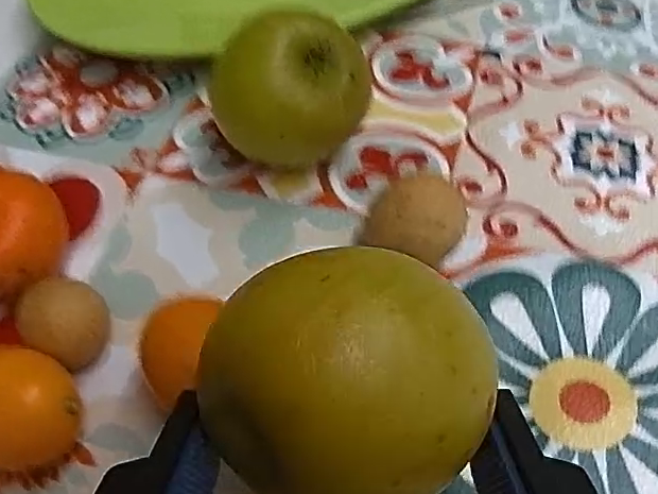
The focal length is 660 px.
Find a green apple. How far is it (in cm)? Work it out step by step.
Position in the image: (291, 80)
Opposite edges: (233, 147), (343, 28)
Span in the image = √((343 - 233)² + (147 - 28)²) = 162 px
True span ≈ 4.8 cm
Depth = focal length × true span / span in the image = 660 × 4.8 / 162 = 19.6 cm
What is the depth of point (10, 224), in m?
0.17
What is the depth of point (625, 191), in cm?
20.0
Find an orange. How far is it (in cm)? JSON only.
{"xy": [14, 406], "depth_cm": 13.8}
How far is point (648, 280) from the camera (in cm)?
17.9
